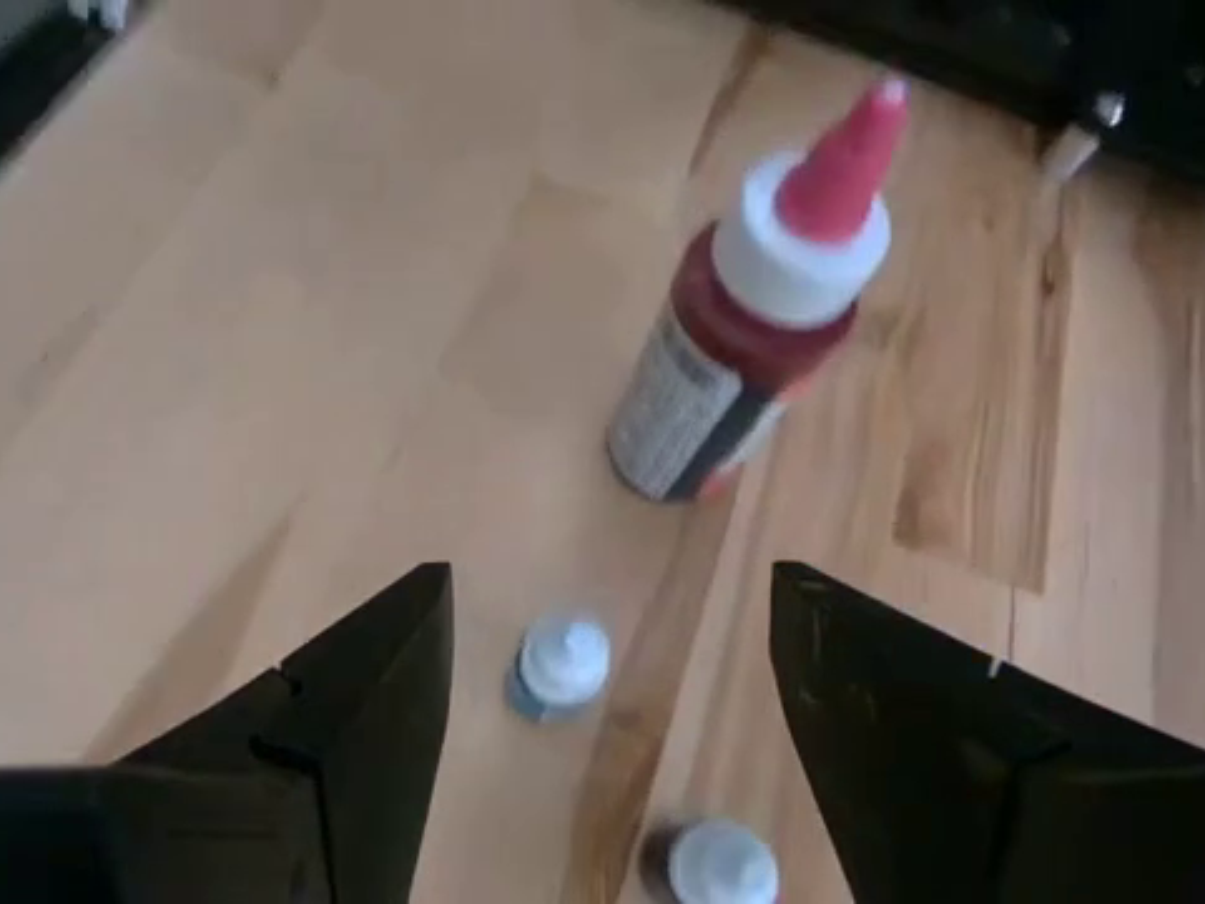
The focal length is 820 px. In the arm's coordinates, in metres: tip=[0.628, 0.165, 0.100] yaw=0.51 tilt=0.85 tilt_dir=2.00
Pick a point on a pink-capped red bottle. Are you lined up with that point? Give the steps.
Pink-capped red bottle: pixel (756, 327)
Spot straight below the gripper: (572, 673)
Offset right in the picture ≈ 0.028 m
Offset up in the picture ≈ 0.052 m
Picture right, in the arm's axes = (cos(yaw), sin(yaw)) = (cos(0.51), sin(0.51)) = (0.873, 0.488)
Picture up, in the arm's axes = (-sin(yaw), cos(yaw)) = (-0.488, 0.873)
Move = offset right * picture right + offset up * picture up = 0.028 * (0.873, 0.488) + 0.052 * (-0.488, 0.873) = (-0.001, 0.059) m
Goal = tip + move = (0.628, 0.165) + (-0.001, 0.059) = (0.627, 0.224) m
Distance to move = sqrt((-0.001)^2 + 0.059^2) = 0.059 m
Lined up (within 0.02 m)? 0.059 >= 0.02, so no
